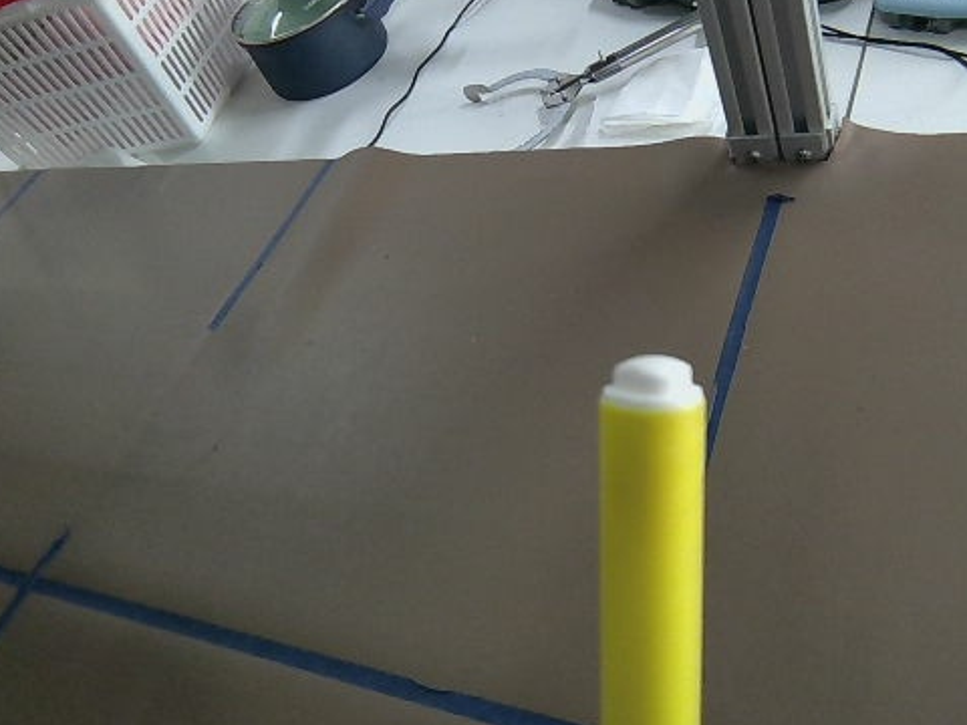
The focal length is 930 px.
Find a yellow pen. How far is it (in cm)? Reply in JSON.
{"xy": [653, 401], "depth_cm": 12.4}
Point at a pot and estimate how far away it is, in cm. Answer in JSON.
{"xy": [313, 33], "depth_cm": 105.7}
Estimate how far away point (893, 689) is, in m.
0.377
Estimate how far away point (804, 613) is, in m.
0.409
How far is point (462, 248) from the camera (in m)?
0.660
